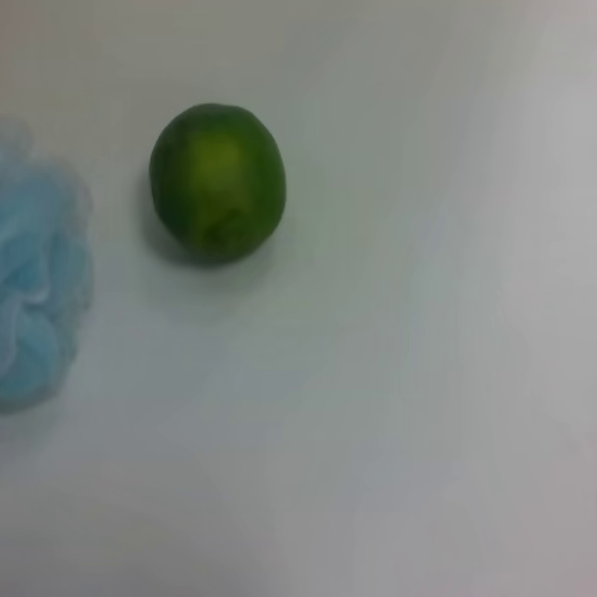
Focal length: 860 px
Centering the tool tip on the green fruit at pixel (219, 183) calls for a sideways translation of 3 cm to the left.
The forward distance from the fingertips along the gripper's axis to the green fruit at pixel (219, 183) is 18 cm.
